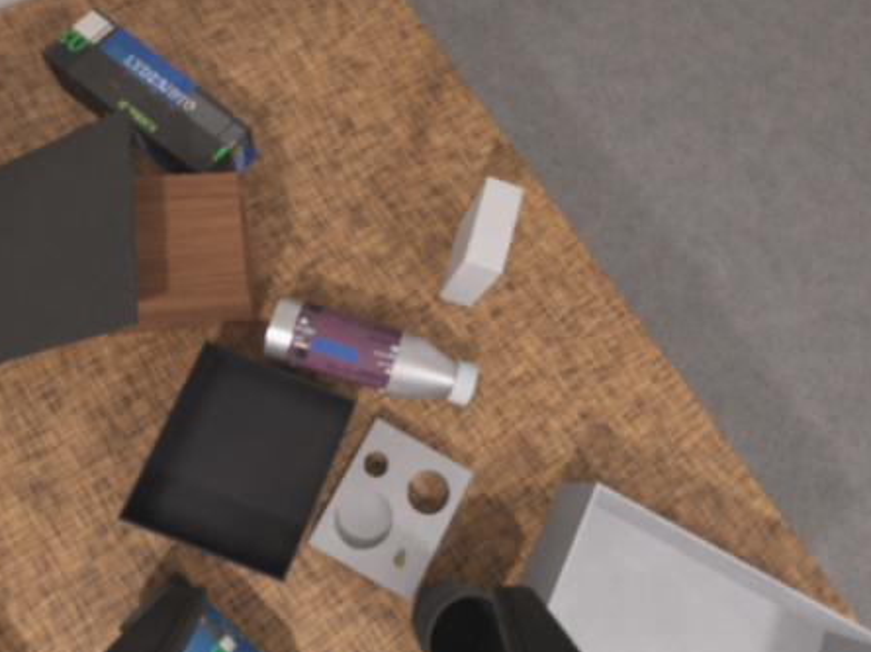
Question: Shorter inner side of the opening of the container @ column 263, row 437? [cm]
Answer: 10 cm

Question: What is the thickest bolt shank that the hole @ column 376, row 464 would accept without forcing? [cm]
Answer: 2 cm

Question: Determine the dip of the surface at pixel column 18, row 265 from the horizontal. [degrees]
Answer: 32 degrees

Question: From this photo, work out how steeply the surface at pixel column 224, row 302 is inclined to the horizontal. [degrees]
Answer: 90 degrees

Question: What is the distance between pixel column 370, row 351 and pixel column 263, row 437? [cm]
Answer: 10 cm

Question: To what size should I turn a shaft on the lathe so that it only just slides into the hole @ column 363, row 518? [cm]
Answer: 4 cm

